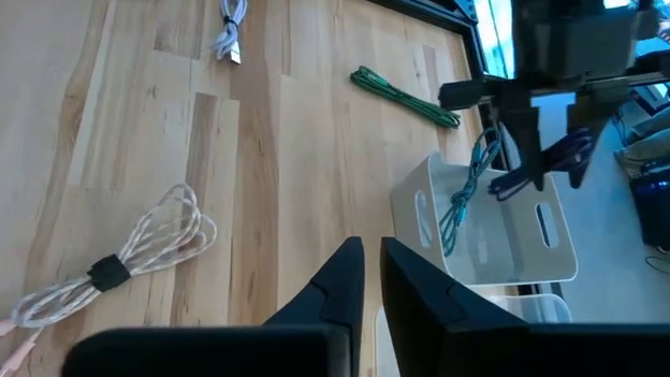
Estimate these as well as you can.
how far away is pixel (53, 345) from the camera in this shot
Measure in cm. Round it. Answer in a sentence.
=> In camera coordinates, pixel (53, 345) has a depth of 25 centimeters.
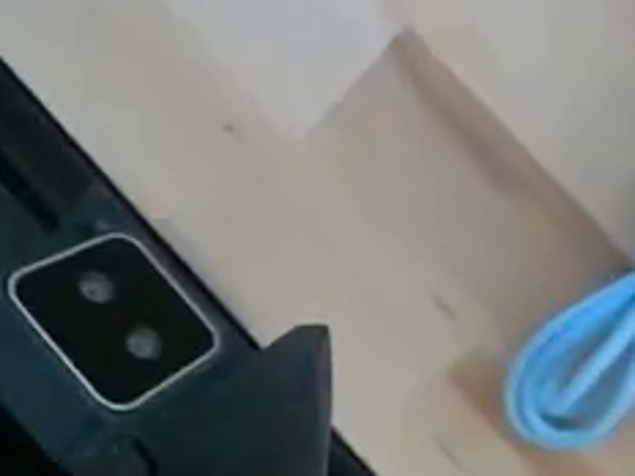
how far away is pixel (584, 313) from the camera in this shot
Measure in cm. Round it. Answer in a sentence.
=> In camera coordinates, pixel (584, 313) has a depth of 20 centimeters.
